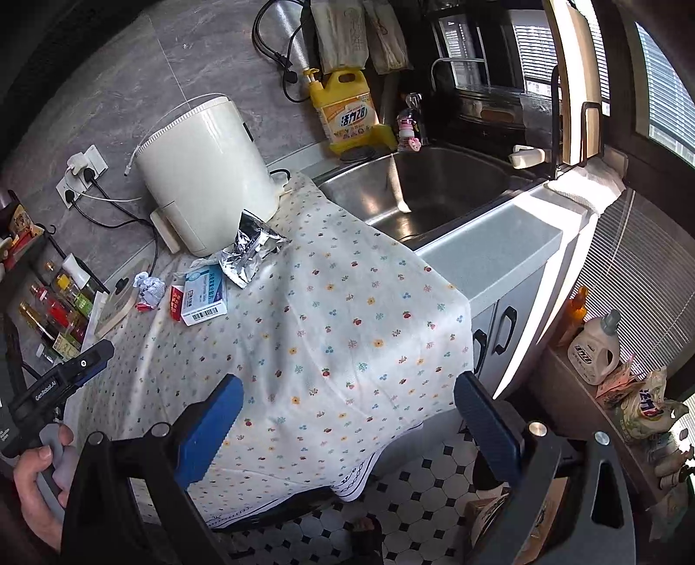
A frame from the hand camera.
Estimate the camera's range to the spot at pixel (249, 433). 8.5 in from the camera.
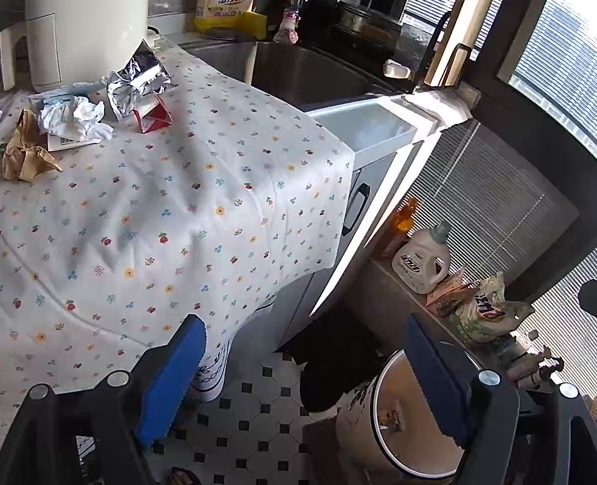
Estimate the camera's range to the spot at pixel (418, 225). 36.9 in from the camera.
